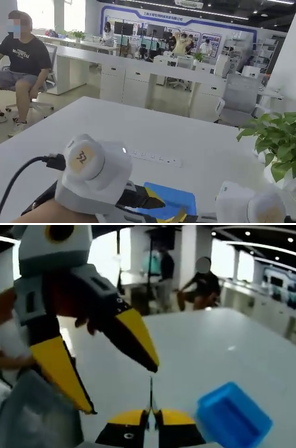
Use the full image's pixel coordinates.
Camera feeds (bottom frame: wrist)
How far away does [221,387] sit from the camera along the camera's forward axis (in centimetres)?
30.5

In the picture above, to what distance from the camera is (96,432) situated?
25.0 cm

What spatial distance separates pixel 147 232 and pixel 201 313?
145.5 centimetres

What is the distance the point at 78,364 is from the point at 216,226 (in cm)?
451.9

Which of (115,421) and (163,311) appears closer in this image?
(115,421)

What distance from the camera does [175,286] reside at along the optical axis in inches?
168.42

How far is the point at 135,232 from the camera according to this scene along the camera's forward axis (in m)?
3.40

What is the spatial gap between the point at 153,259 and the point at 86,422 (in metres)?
1.86

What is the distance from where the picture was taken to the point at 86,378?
397 millimetres

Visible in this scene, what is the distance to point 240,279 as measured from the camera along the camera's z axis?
440.5 centimetres

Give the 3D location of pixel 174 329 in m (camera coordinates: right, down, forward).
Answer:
(0.127, -0.033, 0.692)

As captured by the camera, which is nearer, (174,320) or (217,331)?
(217,331)

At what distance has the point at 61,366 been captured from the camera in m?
0.08

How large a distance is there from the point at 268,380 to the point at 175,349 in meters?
0.39

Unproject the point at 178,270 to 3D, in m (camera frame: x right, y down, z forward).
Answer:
(0.937, -2.023, 4.024)

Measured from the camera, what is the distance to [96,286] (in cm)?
11.4

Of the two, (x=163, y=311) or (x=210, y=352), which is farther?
(x=163, y=311)
